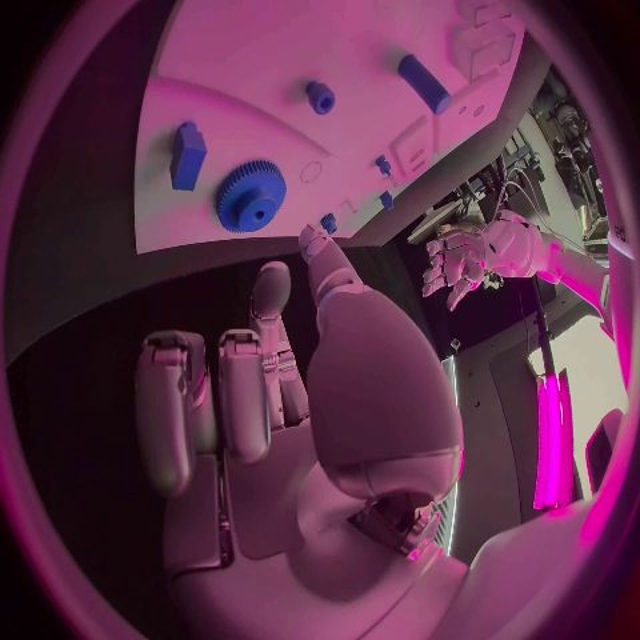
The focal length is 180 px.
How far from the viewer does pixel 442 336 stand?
2344 mm

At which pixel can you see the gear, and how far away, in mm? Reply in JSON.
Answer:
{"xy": [251, 196], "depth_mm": 117}

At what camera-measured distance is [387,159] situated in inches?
7.38

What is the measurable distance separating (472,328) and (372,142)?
3231 mm

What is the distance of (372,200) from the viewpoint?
11.13 inches

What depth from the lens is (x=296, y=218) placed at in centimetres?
21.3

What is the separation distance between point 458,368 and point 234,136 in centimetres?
308.4

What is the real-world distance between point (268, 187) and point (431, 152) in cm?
26.1

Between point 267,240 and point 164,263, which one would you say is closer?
point 164,263

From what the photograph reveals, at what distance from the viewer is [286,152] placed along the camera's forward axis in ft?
0.385

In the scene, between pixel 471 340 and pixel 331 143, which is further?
pixel 471 340

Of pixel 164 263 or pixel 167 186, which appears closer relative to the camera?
pixel 167 186

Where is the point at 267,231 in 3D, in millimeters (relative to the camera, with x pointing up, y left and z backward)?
(85, 57, -201)

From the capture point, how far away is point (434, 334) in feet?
7.777

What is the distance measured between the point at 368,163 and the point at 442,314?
2868 mm

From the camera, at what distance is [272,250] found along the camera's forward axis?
0.876ft

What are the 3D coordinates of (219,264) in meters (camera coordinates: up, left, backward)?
(0.057, 0.124, -0.209)

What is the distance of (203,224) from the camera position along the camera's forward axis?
0.428 ft

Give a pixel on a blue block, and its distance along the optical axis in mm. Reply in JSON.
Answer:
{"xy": [188, 152], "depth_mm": 56}
